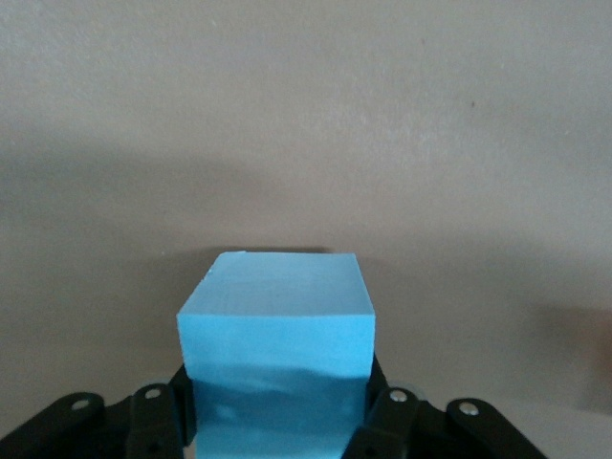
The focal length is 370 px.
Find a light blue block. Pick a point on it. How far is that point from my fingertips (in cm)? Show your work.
Where the fingertips would meet: pixel (285, 373), depth ~ 16.4 cm
Light blue block: pixel (277, 325), depth ~ 10.9 cm
Forward = object depth - fingertip depth = 10.9 - 16.4 = -5.5 cm
Right of the fingertips ~ 0.1 cm
Down from the fingertips ~ -3.5 cm
Distance = sqrt(forward**2 + right**2 + down**2) = sqrt((-5.5)**2 + 0.1**2 + (-3.5)**2) = 6.5 cm
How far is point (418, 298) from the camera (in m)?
0.195
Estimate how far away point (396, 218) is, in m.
0.185
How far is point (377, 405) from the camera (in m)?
0.110
